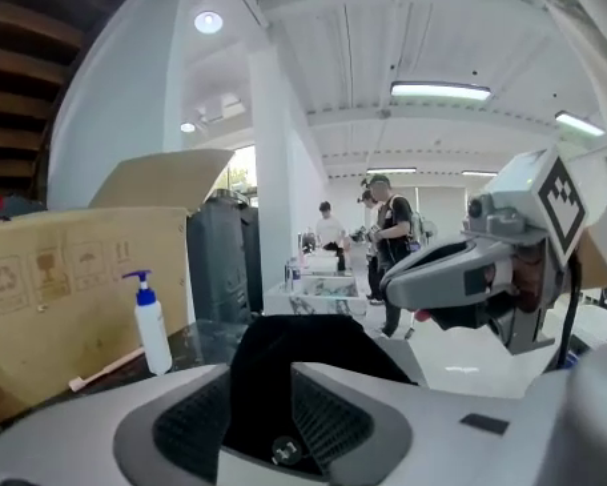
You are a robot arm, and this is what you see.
> What's the camera depth reading for the point at column 175, row 244 in inches?
Estimated at 14.3 inches.
> Judging from the image, how far is the point at column 262, row 160 from the point at column 175, row 244 in inches?
I'd say 47.7 inches.
> What is the true 3D distance from the point at column 422, row 285 to the point at column 145, row 173 in inches?
Straight line: 30.0 inches.
> What depth does the camera see the point at column 179, row 397 at in inches?
Approximately 2.3 inches.
> Which of these is closer to the viewer: the point at column 145, row 173 or the point at column 179, row 215?
The nearer one is the point at column 179, row 215.
> Find the distance between the point at column 111, row 333 and the camera. (Unit: inches)
Maybe 8.4 inches.
